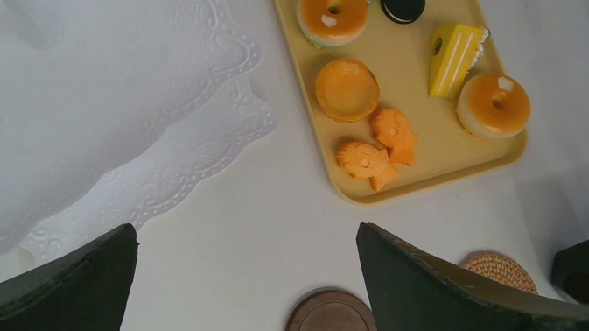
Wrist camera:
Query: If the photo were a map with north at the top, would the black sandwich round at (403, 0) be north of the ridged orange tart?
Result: Yes
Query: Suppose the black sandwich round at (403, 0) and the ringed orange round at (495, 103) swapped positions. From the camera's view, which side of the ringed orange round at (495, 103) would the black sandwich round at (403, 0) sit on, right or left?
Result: Right
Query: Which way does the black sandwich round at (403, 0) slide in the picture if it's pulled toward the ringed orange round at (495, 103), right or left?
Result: Right
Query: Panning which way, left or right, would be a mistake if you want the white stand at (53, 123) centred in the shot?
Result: Right
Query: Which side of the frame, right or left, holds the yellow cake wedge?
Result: Right
